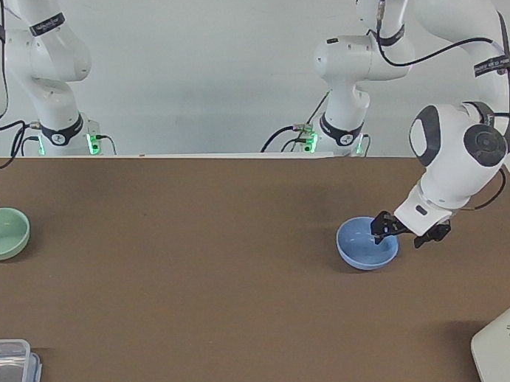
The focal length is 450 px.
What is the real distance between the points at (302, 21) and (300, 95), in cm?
31.0
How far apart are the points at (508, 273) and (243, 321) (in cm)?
63.6
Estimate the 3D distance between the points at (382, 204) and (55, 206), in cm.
83.0
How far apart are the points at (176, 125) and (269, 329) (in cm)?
123.4
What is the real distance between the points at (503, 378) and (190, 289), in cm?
62.0
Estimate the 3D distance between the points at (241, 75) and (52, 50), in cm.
88.4
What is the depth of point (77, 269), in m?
1.04
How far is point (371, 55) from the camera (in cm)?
111.1
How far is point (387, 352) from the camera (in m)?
0.93
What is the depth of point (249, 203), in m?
1.16
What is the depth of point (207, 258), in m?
1.05
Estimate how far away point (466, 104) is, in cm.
78.0
